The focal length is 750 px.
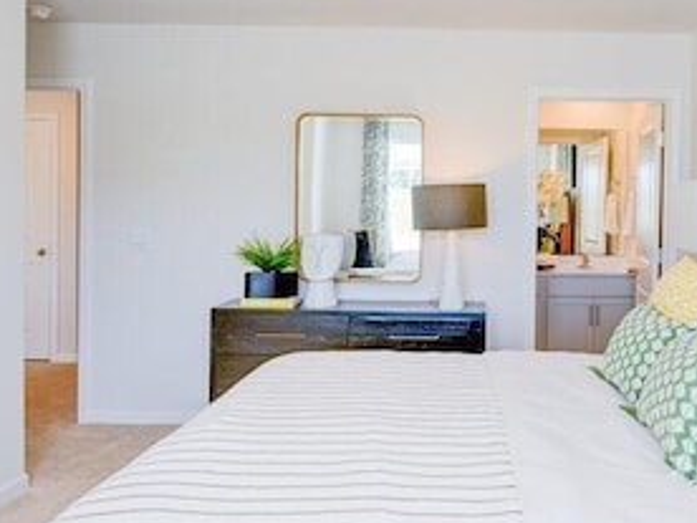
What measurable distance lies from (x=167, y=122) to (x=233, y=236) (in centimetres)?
77

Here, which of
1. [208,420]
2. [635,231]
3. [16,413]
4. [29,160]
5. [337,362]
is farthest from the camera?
[29,160]

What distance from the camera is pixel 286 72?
4.42 metres

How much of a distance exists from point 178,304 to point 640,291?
2947mm

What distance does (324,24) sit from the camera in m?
4.25

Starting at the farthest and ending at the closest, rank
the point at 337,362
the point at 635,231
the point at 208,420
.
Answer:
1. the point at 635,231
2. the point at 337,362
3. the point at 208,420

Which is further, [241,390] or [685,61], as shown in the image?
[685,61]

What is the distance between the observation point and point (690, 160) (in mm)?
4070

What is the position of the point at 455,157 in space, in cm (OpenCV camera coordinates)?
(65, -62, 432)

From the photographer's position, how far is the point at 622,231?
5588mm

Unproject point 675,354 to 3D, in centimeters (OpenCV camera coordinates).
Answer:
(77, 22, 168)

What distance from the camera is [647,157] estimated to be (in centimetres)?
480

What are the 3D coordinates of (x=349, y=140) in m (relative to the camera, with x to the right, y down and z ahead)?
(0.03, -0.72, 4.39)

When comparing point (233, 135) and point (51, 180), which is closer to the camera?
point (233, 135)

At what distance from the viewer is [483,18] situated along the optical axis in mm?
3944

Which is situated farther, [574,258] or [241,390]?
[574,258]

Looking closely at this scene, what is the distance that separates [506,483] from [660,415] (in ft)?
1.36

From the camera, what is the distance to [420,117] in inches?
170

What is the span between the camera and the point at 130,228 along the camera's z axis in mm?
4649

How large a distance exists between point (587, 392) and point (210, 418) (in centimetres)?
103

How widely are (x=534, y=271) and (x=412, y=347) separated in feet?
3.15

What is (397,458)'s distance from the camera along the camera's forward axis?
1615 mm

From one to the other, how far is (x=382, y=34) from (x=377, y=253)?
1.30 m
